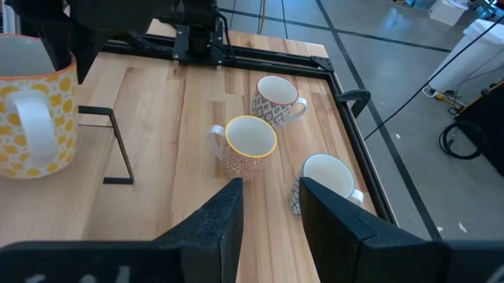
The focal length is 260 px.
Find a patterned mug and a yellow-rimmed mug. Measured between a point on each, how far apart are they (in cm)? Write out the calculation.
Patterned mug: pixel (277, 97), depth ≈ 51.3 cm
Yellow-rimmed mug: pixel (249, 134), depth ≈ 44.1 cm
Gap across the image ≈ 9.5 cm
Depth gap = 51.3 − 44.1 = 7.2 cm
Straight-line distance = √(gap across the image² + depth gap²) = √(9.5² + 7.2²) = 11.9 cm
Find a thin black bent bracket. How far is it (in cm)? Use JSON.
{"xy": [91, 110], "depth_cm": 29.0}
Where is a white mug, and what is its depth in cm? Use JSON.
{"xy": [324, 168], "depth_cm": 42.1}
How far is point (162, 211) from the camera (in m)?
0.419
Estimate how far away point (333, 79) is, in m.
0.733
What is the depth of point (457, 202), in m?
1.753
